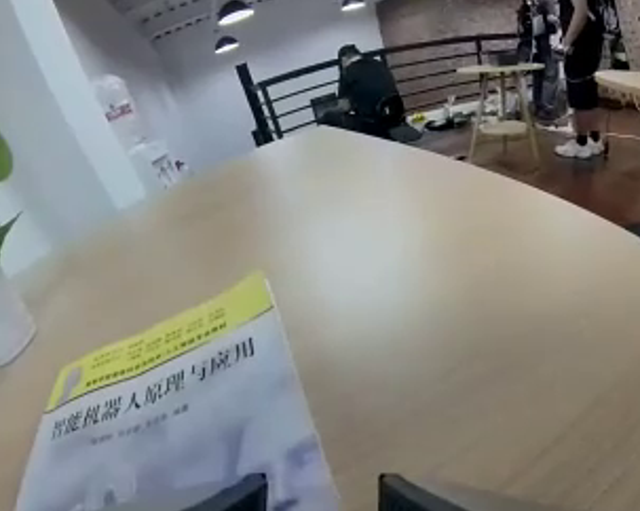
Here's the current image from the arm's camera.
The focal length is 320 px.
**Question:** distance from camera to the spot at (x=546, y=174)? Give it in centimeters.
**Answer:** around 200.0 cm

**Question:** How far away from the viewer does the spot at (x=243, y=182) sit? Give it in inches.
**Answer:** around 20.5 in

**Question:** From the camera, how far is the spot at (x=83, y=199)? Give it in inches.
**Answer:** around 44.1 in

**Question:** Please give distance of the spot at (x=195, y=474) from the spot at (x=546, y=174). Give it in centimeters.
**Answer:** around 260.7 cm

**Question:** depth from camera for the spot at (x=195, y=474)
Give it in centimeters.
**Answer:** around 11.1 cm

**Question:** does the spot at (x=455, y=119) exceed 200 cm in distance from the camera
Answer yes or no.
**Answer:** yes

